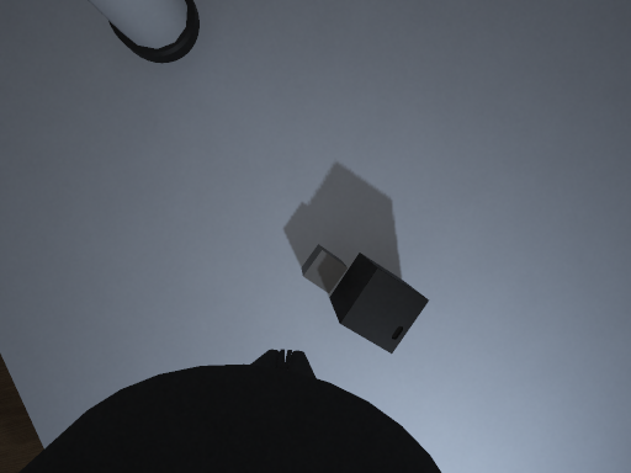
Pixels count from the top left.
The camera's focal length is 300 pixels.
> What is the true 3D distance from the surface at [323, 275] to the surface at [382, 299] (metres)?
about 0.074 m
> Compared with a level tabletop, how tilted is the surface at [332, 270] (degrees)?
about 0 degrees
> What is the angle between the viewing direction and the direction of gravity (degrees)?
about 10 degrees
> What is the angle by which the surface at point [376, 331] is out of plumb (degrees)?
about 90 degrees
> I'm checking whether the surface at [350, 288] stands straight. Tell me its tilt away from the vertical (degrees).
about 0 degrees
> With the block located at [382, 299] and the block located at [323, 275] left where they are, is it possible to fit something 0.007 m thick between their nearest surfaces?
yep
